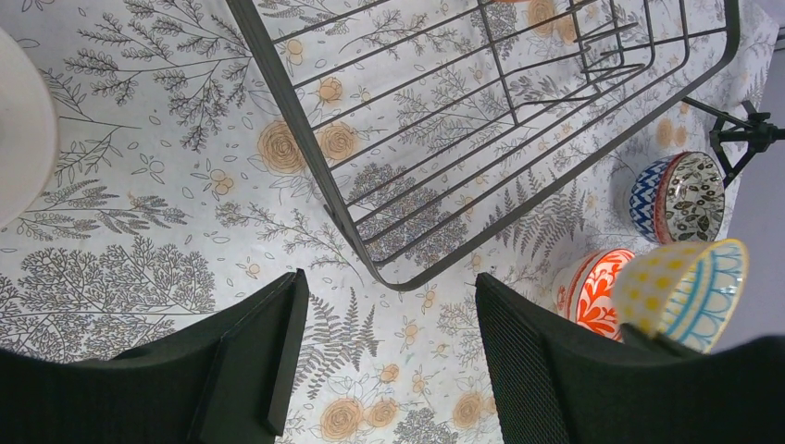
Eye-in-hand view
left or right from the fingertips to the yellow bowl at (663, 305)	Right.
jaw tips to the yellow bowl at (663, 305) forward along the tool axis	2.1 inches.
